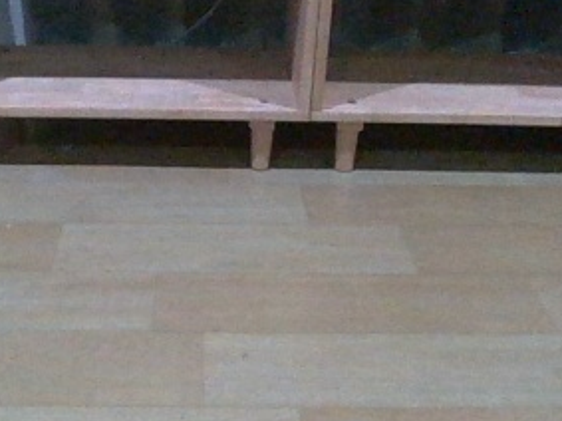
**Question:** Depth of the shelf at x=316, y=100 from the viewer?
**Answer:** 50.9 in

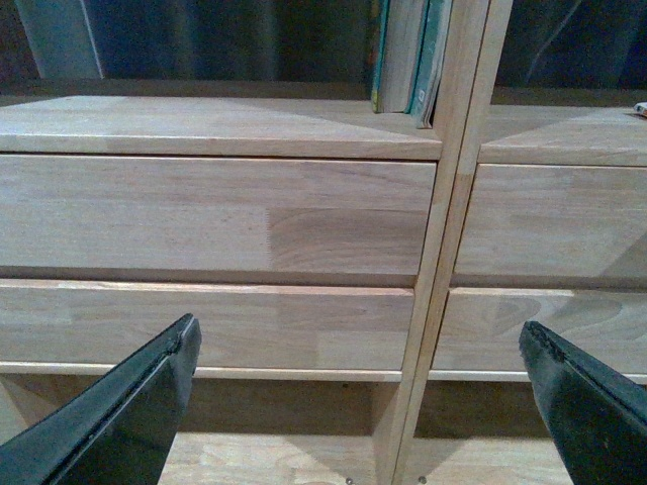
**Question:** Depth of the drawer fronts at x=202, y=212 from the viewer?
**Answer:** 16.3 in

